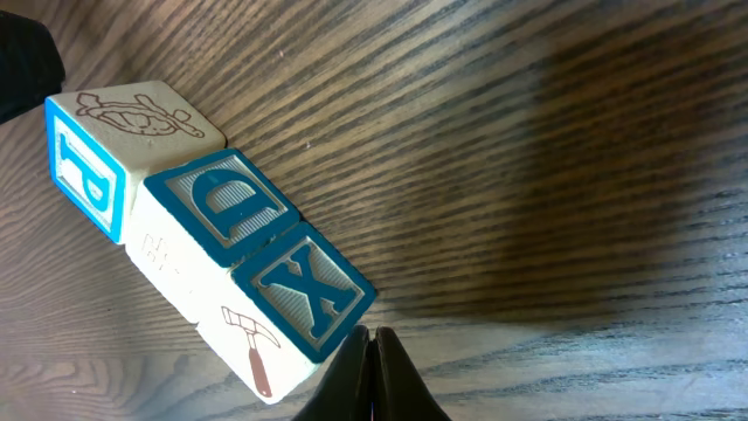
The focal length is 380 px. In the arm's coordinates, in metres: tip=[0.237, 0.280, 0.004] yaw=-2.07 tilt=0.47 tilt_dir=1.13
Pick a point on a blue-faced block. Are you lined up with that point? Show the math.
Blue-faced block: pixel (307, 288)
Spot straight below the gripper: (393, 312)
Gap right in the image ≈ -0.017 m
Gap up in the image ≈ 0.014 m
Image right, in the arm's axes = (cos(yaw), sin(yaw)) = (cos(-2.07), sin(-2.07)) = (-0.479, -0.878)
Image up, in the arm's axes = (-sin(yaw), cos(yaw)) = (0.878, -0.479)
Move = gap right * image right + gap up * image up = -0.017 * (-0.479, -0.878) + 0.014 * (0.878, -0.479) = (0.020, 0.008) m
Goal = tip + move = (0.237, 0.280) + (0.020, 0.008) = (0.257, 0.288) m
Length of the move = sqrt(0.020^2 + 0.008^2) = 0.022 m
Lined up (within 0.02 m)? 0.022 >= 0.02, so no
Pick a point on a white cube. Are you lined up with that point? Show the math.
White cube: pixel (129, 130)
Spot straight below the gripper: (393, 312)
Gap right in the image ≈ -0.064 m
Gap up in the image ≈ 0.050 m
Image right, in the arm's axes = (cos(yaw), sin(yaw)) = (cos(-2.07), sin(-2.07)) = (-0.479, -0.878)
Image up, in the arm's axes = (-sin(yaw), cos(yaw)) = (0.878, -0.479)
Move = gap right * image right + gap up * image up = -0.064 * (-0.479, -0.878) + 0.050 * (0.878, -0.479) = (0.075, 0.032) m
Goal = tip + move = (0.237, 0.280) + (0.075, 0.032) = (0.312, 0.312) m
Length of the move = sqrt(0.075^2 + 0.032^2) = 0.082 m
Lined up (within 0.02 m)? 0.082 >= 0.02, so no
